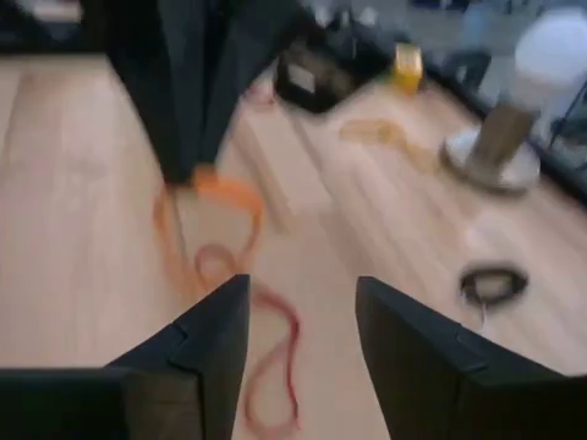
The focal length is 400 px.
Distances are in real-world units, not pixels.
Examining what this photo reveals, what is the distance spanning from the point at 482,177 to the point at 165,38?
1.167ft

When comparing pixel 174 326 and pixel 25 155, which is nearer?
pixel 174 326

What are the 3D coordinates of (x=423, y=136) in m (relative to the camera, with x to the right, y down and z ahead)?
(0.150, -0.097, 0.463)

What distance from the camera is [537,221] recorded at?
382mm

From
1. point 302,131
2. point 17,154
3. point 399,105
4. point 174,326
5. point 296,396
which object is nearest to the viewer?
point 174,326

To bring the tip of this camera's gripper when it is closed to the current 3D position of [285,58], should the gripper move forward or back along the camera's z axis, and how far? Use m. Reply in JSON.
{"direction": "forward", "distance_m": 0.072}

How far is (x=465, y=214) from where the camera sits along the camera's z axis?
14.67 inches

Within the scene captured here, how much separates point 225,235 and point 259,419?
138mm

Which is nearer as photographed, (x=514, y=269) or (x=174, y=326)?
(x=174, y=326)

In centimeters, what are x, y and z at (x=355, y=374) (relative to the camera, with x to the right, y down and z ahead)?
(3.8, 9.5, 24.4)

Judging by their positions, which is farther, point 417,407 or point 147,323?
point 147,323

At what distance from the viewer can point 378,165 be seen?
16.04 inches

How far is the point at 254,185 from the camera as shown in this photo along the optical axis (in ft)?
1.17

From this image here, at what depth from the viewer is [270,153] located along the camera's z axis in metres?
0.39

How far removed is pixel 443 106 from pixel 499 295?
0.30 meters

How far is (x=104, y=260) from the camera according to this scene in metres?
0.27

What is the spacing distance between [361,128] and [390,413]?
1.297 ft

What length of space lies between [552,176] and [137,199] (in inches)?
16.55

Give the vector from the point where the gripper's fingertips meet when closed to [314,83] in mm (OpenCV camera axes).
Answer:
(6, -87, 88)

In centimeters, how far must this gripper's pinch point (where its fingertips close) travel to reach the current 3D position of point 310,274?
18.5

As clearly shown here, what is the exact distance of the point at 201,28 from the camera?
12.6 cm

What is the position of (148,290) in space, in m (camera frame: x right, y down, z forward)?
(-0.098, 0.047, 0.261)

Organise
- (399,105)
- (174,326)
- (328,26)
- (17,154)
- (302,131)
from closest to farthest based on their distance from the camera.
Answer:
(174,326) → (328,26) → (17,154) → (302,131) → (399,105)

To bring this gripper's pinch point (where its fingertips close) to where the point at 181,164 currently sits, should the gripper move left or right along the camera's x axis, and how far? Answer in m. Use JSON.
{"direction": "left", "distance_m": 0.037}

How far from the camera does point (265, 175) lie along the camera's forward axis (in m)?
0.37

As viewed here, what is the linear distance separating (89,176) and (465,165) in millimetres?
354

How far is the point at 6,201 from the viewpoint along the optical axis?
294mm
